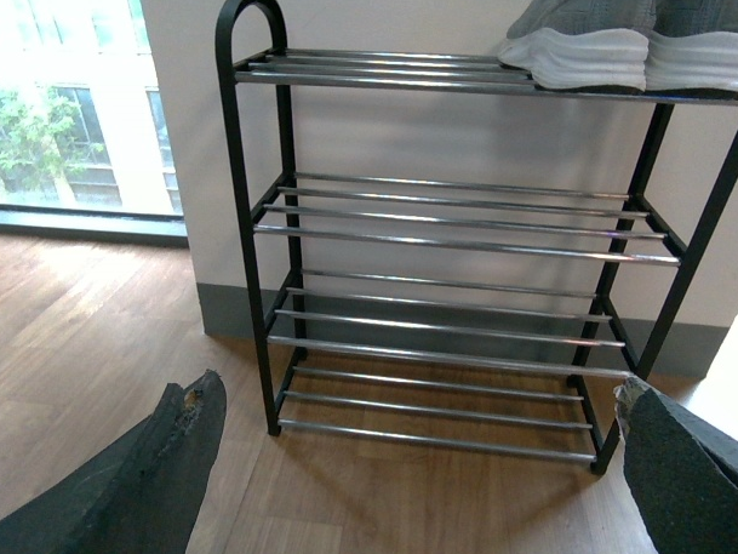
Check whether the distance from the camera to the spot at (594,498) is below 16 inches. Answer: No
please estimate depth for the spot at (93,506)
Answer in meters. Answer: About 0.063 meters from the camera.
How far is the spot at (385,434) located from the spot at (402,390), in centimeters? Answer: Somewhere around 10.3 centimeters.
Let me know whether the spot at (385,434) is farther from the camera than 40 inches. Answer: No
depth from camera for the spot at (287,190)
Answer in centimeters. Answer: That's 61.1 centimeters.
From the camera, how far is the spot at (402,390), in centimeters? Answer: Looks like 80.5 centimeters.
